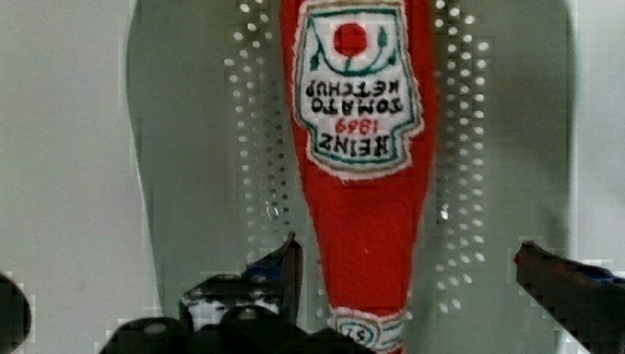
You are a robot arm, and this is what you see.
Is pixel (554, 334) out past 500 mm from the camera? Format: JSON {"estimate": false}
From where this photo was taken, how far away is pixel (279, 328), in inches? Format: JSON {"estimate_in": 3.8}
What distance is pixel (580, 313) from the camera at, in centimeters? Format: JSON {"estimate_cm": 13.2}
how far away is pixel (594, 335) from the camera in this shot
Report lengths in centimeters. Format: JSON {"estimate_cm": 12.5}
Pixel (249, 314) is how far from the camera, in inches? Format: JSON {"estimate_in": 4.0}
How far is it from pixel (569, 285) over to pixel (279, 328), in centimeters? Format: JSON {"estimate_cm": 9.3}
